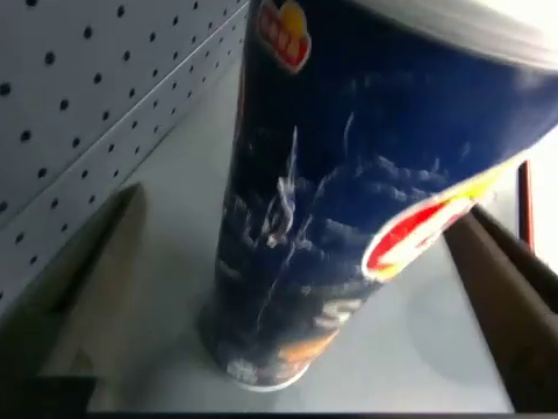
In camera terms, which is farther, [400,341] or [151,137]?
[151,137]

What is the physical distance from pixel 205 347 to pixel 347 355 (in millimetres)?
82

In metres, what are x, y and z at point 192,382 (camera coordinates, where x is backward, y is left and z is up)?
(-0.199, 0.046, -0.092)

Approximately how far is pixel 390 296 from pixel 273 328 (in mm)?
143

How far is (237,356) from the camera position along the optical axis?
16.2cm

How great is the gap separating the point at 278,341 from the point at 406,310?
13.8 cm

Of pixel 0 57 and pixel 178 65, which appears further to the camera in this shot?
pixel 178 65

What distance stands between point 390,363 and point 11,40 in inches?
9.59

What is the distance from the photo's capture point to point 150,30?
9.30 inches

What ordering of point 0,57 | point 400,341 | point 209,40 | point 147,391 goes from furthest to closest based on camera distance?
point 209,40
point 400,341
point 147,391
point 0,57

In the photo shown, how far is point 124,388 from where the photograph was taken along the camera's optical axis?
193 mm

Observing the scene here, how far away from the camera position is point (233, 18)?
353mm

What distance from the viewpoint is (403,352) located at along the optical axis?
228 millimetres

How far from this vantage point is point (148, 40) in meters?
0.239

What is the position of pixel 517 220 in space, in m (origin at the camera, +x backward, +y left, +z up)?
(-0.312, -0.191, -0.009)

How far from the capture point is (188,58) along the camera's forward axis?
29.7 cm

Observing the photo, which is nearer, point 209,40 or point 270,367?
point 270,367

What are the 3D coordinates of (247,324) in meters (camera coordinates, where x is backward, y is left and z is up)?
(-0.133, 0.011, -0.040)

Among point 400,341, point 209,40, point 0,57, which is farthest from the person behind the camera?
point 209,40

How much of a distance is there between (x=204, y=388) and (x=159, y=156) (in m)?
0.173

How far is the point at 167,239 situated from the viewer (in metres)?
0.246

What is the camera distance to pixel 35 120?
177 mm

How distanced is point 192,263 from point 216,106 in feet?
0.537
